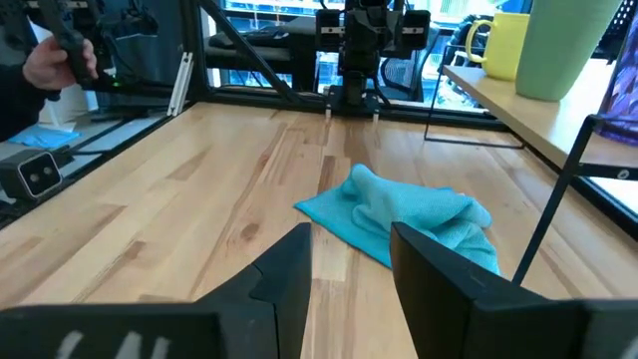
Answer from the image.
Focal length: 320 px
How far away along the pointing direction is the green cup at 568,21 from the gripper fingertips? 29.1 cm.
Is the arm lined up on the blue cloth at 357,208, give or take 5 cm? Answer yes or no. No.
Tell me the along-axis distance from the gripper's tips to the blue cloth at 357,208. 24.8 cm.
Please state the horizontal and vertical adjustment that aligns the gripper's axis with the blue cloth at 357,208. 2.7 cm right, 10.9 cm down.
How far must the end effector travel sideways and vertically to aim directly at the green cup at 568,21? 25.4 cm right, 9.6 cm up.
